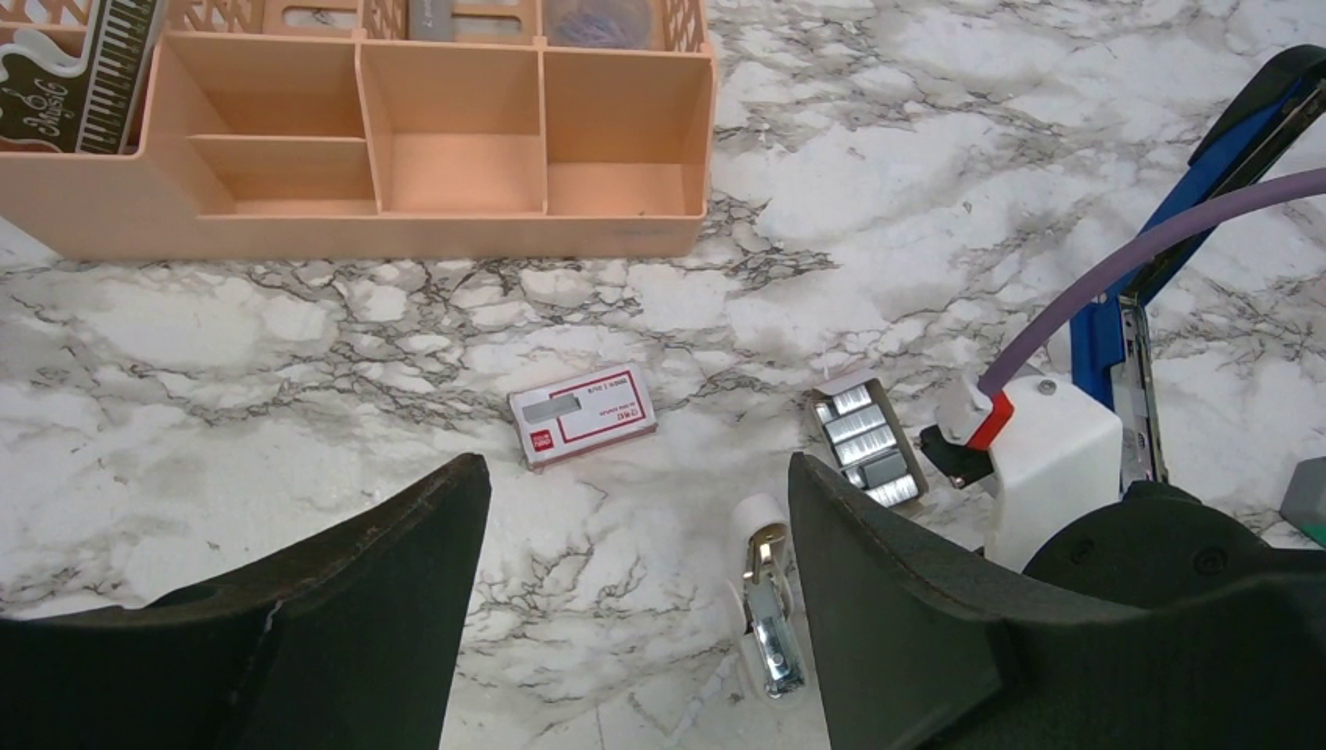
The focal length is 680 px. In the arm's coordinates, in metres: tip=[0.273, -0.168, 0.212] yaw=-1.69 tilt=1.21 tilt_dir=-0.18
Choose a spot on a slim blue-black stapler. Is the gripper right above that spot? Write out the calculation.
Slim blue-black stapler: pixel (1114, 336)
Where the gripper would land: (588, 553)
Error right in the picture: about 0.298 m
Error up in the picture: about 0.122 m
Picture right, in the arm's axes = (cos(yaw), sin(yaw)) = (cos(-1.69), sin(-1.69)) = (-0.119, -0.993)
Picture up, in the arm's axes = (-sin(yaw), cos(yaw)) = (0.993, -0.119)
Move = error right * picture right + error up * picture up = 0.298 * (-0.119, -0.993) + 0.122 * (0.993, -0.119) = (0.086, -0.310) m
Target = tip + move = (0.273, -0.168) + (0.086, -0.310) = (0.359, -0.478) m
Distance to move = sqrt(0.086^2 + (-0.310)^2) = 0.322 m
Lined up (within 0.02 m)? 0.322 >= 0.02, so no
